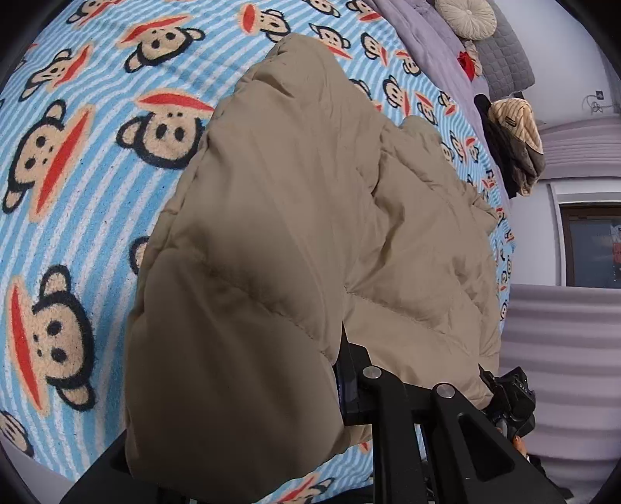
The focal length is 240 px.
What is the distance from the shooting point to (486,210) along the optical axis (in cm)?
32.6

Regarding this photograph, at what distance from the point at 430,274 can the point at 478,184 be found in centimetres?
48.6

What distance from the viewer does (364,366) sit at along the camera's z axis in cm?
8.2

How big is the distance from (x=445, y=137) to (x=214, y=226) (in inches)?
20.03

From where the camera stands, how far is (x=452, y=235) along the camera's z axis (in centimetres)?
18.4

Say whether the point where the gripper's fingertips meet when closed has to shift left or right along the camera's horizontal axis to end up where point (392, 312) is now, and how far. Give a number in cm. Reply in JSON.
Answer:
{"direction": "right", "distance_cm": 5.4}

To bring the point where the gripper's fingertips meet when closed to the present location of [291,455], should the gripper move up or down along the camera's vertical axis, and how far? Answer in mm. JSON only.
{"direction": "down", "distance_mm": 19}

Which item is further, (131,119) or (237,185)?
(131,119)

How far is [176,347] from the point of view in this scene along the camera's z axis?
0.060 meters

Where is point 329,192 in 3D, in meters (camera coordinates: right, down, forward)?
(0.009, -0.037, 0.118)

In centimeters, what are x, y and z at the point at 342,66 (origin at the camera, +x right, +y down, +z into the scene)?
(3.9, -26.0, 23.3)

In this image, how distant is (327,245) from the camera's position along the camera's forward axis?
108mm

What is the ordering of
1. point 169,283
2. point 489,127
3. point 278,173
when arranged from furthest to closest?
1. point 489,127
2. point 278,173
3. point 169,283

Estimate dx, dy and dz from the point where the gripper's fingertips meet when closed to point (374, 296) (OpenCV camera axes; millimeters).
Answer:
(39, -15, 15)

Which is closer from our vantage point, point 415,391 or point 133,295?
point 415,391

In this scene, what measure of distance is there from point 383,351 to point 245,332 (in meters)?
0.102

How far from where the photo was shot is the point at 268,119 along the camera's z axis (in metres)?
0.098

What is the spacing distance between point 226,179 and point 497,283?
83.3 centimetres

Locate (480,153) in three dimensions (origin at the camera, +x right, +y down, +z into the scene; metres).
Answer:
(0.471, -0.314, 0.496)

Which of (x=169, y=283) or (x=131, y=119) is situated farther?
(x=131, y=119)

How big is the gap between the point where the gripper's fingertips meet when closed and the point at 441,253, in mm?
118

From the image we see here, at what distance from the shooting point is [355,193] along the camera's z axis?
134 mm

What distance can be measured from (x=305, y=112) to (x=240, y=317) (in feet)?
0.363

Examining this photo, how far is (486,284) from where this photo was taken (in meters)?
0.256

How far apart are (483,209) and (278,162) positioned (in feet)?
1.275

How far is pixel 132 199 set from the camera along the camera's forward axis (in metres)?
0.110

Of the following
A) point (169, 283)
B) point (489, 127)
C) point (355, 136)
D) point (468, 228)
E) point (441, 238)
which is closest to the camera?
point (169, 283)
